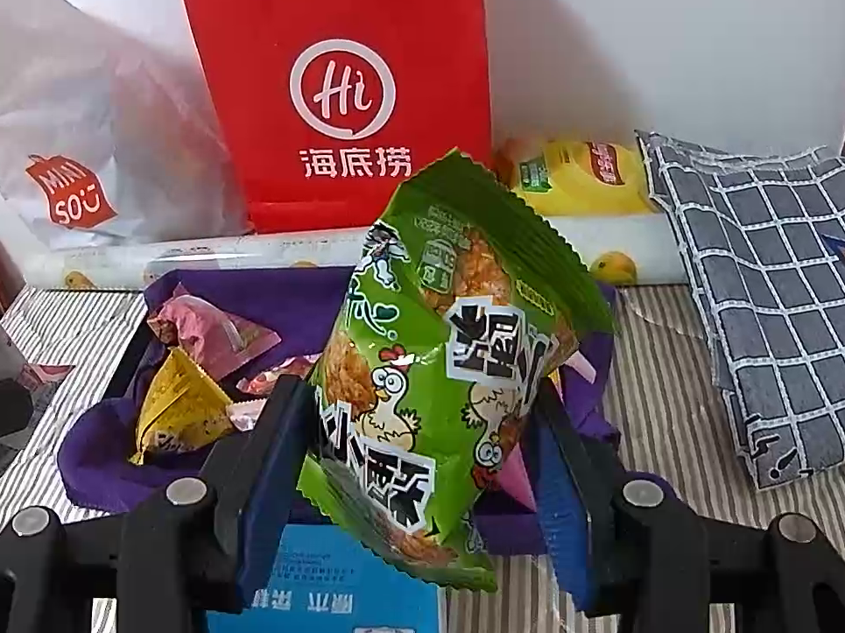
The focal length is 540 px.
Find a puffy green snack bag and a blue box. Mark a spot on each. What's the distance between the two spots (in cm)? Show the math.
Puffy green snack bag: at (469, 295), depth ≈ 9.6 cm
Blue box: at (338, 620), depth ≈ 19.6 cm
Gap across the image ≈ 16.0 cm
Depth gap = 19.6 - 9.6 = 10.0 cm
Total distance = √(gap across the image² + depth gap²) = √(16.0² + 10.0²) = 18.9 cm
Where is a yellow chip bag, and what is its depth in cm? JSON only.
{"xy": [186, 406], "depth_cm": 31.7}
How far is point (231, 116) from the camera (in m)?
0.42
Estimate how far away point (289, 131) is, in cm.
42.9
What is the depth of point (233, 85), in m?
0.41
